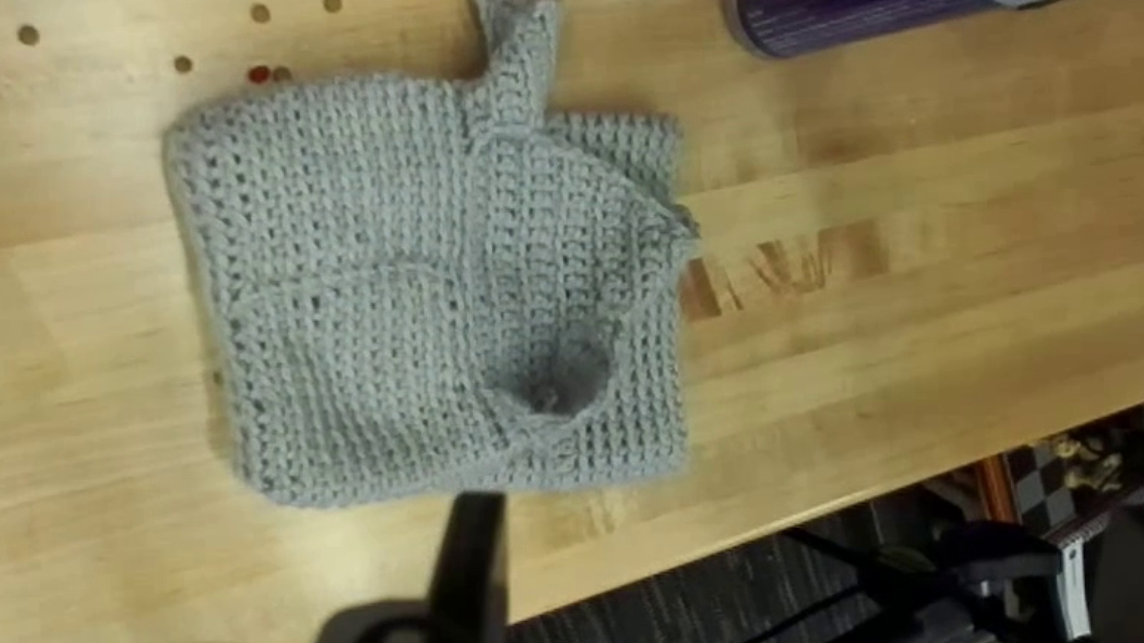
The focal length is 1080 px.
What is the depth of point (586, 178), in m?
0.404
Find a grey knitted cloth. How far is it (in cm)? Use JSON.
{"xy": [356, 283], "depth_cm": 36.4}
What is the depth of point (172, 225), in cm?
36.6
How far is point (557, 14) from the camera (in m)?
0.392
